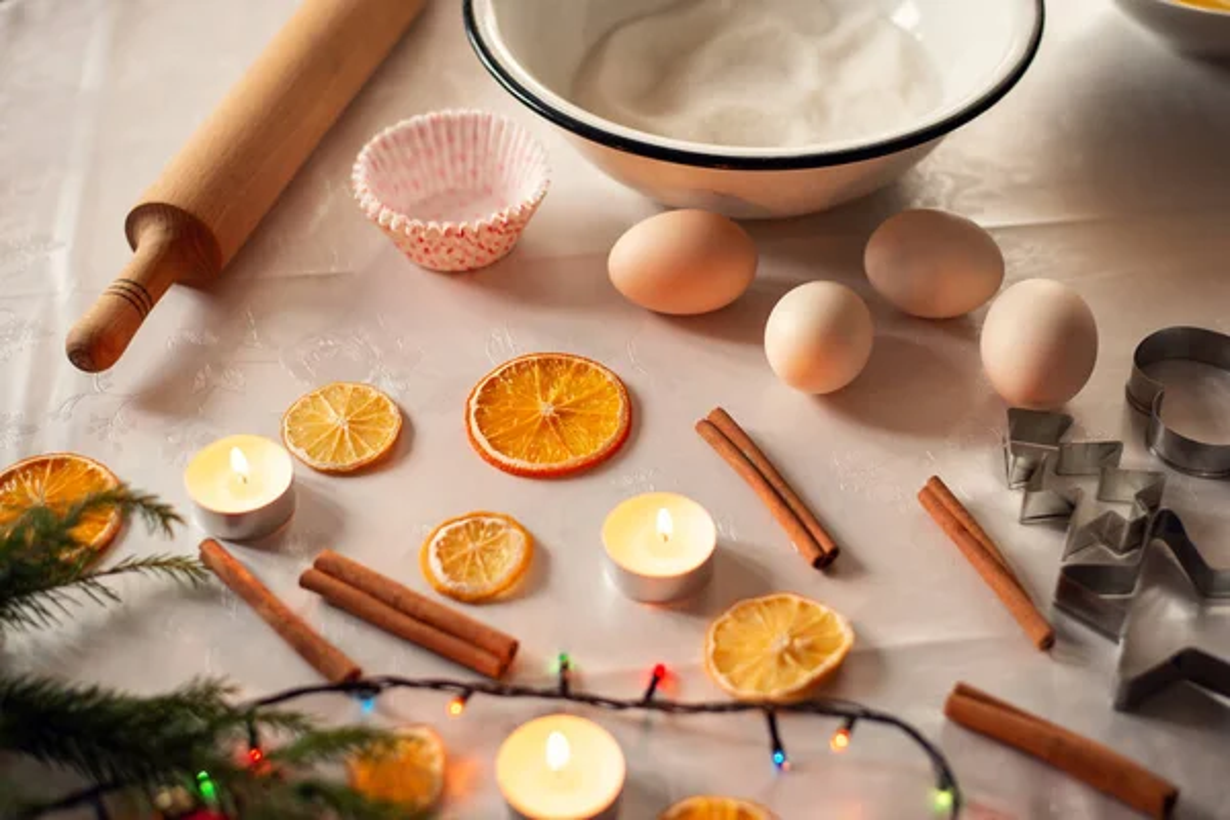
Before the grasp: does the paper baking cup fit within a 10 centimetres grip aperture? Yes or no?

Yes.

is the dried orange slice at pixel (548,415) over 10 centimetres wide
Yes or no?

No.

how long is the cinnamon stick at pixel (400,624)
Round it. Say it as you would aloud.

Seven centimetres.

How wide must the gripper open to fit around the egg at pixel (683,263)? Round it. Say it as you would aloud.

Four centimetres.

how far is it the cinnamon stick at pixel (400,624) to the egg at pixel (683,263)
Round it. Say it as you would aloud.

Eighteen centimetres.

